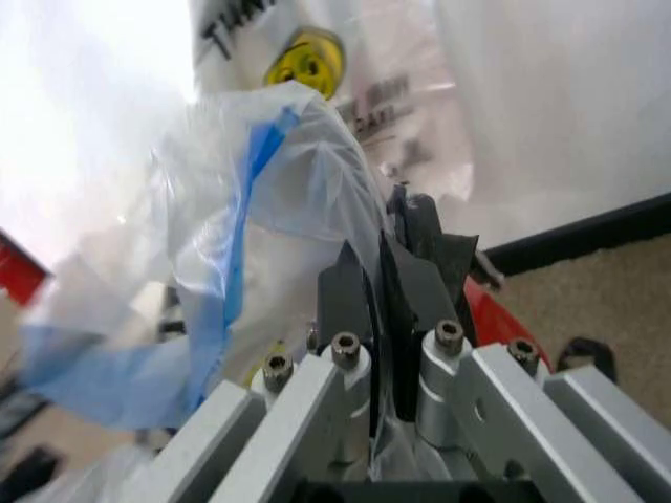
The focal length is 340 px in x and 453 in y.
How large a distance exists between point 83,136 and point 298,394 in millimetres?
638

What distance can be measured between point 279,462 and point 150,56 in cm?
50.6

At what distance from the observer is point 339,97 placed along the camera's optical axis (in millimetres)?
402

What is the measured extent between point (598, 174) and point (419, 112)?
0.814ft

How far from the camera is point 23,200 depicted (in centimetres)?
65.7

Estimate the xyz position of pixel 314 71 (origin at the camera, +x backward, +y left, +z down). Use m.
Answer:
(-0.408, 0.022, -0.165)

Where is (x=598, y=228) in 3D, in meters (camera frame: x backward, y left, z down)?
(-0.460, -0.364, -0.027)

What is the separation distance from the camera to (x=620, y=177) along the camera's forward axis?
419 millimetres

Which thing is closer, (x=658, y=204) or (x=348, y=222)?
(x=348, y=222)

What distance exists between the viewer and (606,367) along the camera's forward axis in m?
0.41

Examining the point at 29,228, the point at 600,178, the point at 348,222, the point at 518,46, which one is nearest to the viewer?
the point at 348,222

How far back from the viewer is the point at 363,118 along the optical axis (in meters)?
0.41

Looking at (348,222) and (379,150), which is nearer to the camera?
(348,222)

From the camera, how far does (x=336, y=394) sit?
0.08 m

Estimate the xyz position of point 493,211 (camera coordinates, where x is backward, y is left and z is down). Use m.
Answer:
(-0.479, -0.228, -0.047)

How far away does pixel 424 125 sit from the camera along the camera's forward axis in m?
0.38

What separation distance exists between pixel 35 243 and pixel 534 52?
948mm

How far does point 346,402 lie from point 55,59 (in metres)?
0.60

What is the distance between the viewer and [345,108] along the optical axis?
1.327ft

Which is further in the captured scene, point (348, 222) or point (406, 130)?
point (406, 130)

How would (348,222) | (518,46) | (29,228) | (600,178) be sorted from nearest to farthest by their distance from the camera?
(348,222), (518,46), (600,178), (29,228)

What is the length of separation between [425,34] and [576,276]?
1.170 feet

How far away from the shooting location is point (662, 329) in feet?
1.31
